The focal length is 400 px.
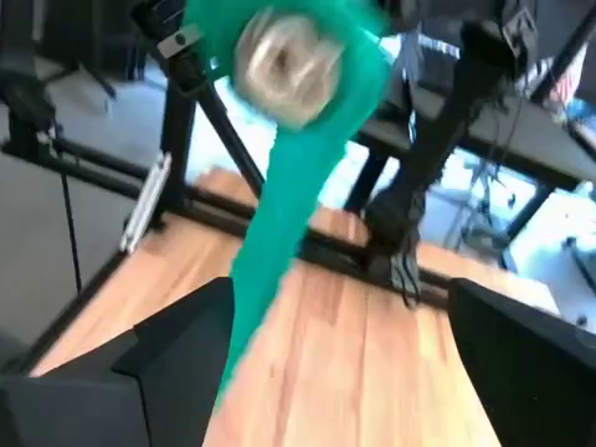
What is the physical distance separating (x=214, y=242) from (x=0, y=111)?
6.587 ft

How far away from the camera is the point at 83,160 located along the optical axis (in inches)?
27.32

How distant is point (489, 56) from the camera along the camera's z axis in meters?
0.467

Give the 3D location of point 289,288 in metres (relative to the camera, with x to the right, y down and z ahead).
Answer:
(-0.012, 0.100, 0.615)

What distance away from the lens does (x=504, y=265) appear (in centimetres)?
229.4

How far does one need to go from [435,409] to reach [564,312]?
6.783 feet

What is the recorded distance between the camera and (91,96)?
2.349 metres

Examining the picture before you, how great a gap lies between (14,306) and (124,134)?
115.4cm

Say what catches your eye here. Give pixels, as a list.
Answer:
- bandage (298, 212)

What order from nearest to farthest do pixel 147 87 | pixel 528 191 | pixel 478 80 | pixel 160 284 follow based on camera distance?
pixel 478 80 → pixel 160 284 → pixel 147 87 → pixel 528 191

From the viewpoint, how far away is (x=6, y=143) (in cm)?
65.1

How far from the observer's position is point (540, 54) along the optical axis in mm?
1182

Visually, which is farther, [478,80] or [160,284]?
[160,284]

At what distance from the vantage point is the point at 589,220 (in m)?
2.945

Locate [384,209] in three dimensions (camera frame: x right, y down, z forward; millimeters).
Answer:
(128, -21, 595)

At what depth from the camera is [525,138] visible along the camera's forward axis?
0.886m

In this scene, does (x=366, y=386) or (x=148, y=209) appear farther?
(x=148, y=209)

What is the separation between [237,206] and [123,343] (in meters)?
0.639
